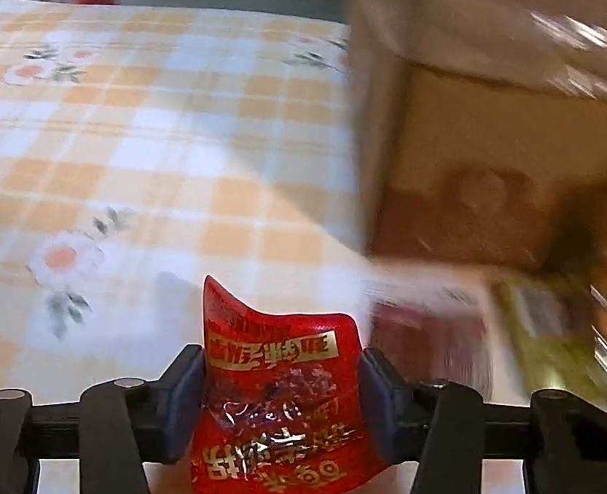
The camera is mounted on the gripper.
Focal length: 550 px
(1) Need depth of the spot at pixel (2, 90) from the camera.
Options: 45.3 centimeters | 70.2 centimeters | 29.2 centimeters
Solution: 29.2 centimeters
(2) In terms of distance from the camera, by what margin does the spot at pixel (292, 487) exceed the spot at pixel (573, 465)?
Options: 1.4 centimeters | 2.9 centimeters | 0.7 centimeters | 5.9 centimeters
Solution: 5.9 centimeters
(3) Which object, the spot at pixel (382, 407) or the spot at pixel (382, 339), has more distance to the camera?
Options: the spot at pixel (382, 407) | the spot at pixel (382, 339)
Solution: the spot at pixel (382, 339)
(4) Does the spot at pixel (312, 212) fall at a range of less than 53 centimeters from the camera?
Options: Yes | No
Solution: Yes
